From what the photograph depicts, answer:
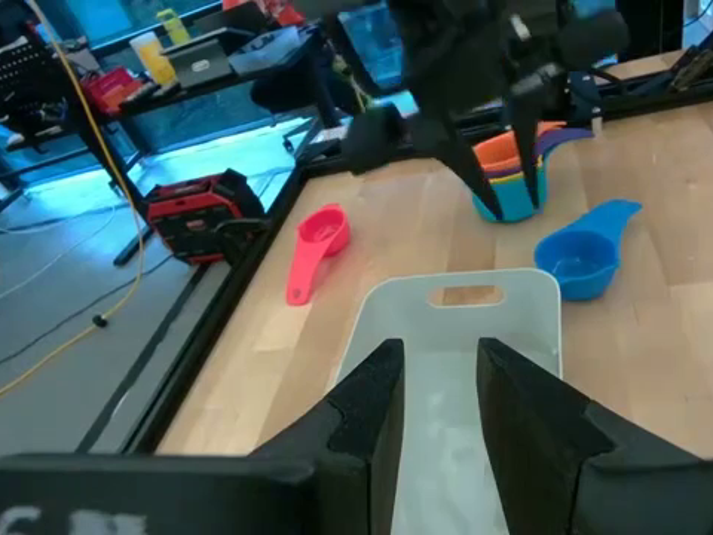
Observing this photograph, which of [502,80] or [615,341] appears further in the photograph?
[615,341]

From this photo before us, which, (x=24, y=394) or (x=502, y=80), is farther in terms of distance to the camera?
(x=24, y=394)

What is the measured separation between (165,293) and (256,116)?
5.452 ft

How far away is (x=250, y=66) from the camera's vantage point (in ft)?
6.248

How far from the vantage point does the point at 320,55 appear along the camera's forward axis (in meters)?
2.223

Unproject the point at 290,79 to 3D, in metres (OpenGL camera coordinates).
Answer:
(-0.310, 0.894, -2.319)

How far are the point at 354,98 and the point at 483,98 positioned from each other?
89.72 inches

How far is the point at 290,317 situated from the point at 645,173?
0.407 metres

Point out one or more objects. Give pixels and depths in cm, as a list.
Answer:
- pink cup [312, 242]: 56.0 cm

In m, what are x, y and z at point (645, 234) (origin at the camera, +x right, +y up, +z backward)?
(0.266, 0.031, -0.422)

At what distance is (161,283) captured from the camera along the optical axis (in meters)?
2.543

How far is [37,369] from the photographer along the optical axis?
2305 millimetres

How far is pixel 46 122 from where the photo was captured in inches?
87.03

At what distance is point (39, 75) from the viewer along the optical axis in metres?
2.045

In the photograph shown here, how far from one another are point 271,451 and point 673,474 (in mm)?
44

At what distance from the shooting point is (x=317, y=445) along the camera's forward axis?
6.1 cm

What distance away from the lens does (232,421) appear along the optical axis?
0.431m

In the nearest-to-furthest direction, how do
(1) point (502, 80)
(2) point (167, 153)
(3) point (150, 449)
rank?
(1) point (502, 80) → (3) point (150, 449) → (2) point (167, 153)
